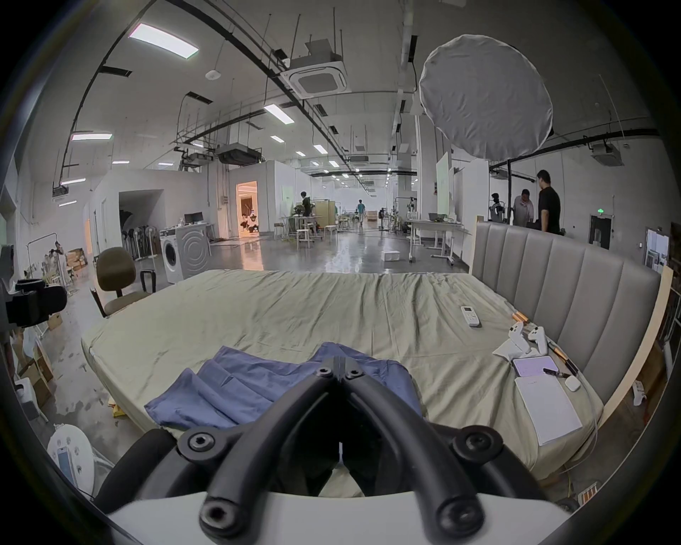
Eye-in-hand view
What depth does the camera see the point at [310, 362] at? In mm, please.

roughly 478 mm

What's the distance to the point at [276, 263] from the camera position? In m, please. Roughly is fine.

roughly 3.67 m

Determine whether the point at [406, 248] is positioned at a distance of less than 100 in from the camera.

nope

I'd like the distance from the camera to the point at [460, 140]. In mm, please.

roughly 999 mm

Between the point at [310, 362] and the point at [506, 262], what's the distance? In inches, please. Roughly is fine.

roughly 37 in

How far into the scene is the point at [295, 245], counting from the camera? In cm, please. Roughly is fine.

roughly 546 cm

